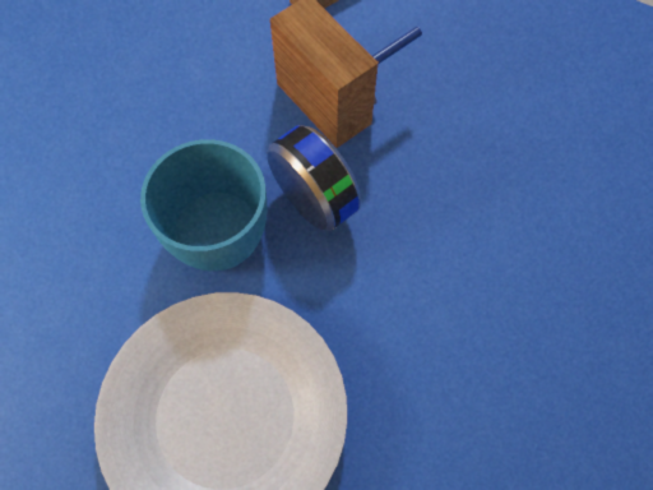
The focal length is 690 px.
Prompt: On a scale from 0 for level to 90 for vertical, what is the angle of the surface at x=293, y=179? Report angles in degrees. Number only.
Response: 90

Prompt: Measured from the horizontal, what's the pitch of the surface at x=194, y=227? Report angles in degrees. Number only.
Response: 0

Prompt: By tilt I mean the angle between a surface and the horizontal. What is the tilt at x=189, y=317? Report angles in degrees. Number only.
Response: 31

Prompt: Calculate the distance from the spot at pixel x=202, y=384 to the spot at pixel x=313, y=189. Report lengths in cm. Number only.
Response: 17.3

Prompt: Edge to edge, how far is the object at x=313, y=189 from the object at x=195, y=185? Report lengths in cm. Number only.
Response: 1.7

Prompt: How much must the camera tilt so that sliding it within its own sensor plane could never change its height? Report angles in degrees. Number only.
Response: 23

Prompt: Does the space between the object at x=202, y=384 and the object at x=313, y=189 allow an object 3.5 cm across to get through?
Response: yes

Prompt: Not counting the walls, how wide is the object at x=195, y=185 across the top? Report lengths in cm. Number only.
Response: 8.7

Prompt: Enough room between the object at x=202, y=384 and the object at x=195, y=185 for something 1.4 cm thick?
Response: yes

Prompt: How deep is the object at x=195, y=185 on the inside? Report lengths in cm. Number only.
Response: 6.6

